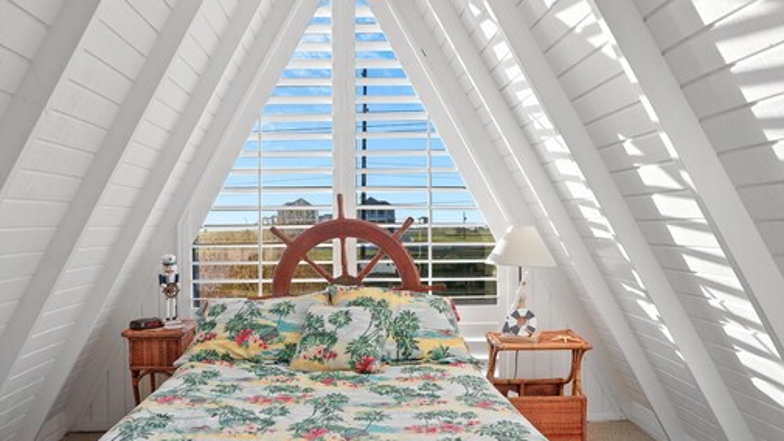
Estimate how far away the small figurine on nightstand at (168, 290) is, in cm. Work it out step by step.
Edges: (168, 254), (168, 325)
Physical size ≈ 37.0 cm
Apparent size = 325 − 254 = 71 px
Focal length ≈ 650 px
Distance from the camera = focal length × physical size ÷ apparent size = 650 × 37.0 ÷ 71 = 338.7 cm
